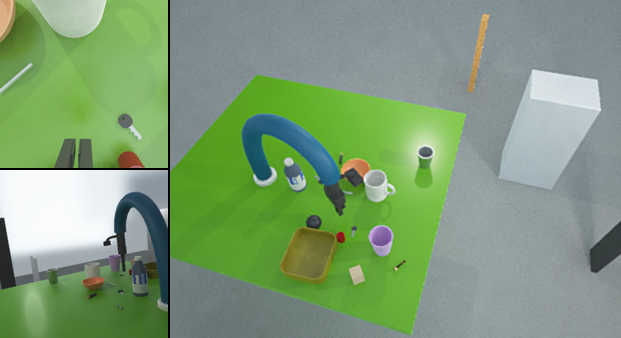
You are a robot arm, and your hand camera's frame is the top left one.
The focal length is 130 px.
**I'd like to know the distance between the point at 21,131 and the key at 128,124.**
approximately 15.7 centimeters

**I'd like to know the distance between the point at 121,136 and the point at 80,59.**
approximately 12.8 centimeters

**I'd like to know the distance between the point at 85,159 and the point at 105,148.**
approximately 9.7 centimeters

